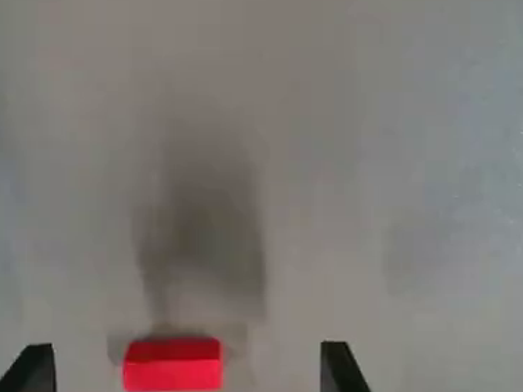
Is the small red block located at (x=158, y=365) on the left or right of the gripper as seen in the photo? left
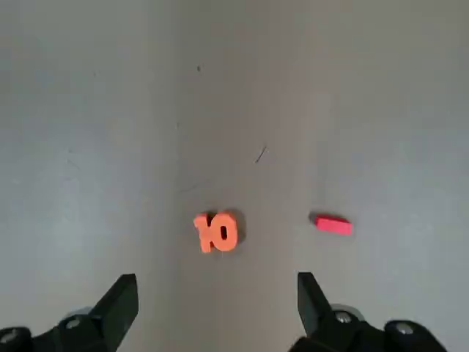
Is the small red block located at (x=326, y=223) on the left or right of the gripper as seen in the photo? right
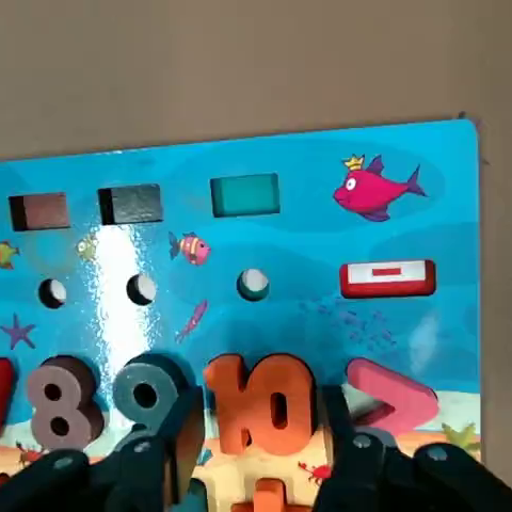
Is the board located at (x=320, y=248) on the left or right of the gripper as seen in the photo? right
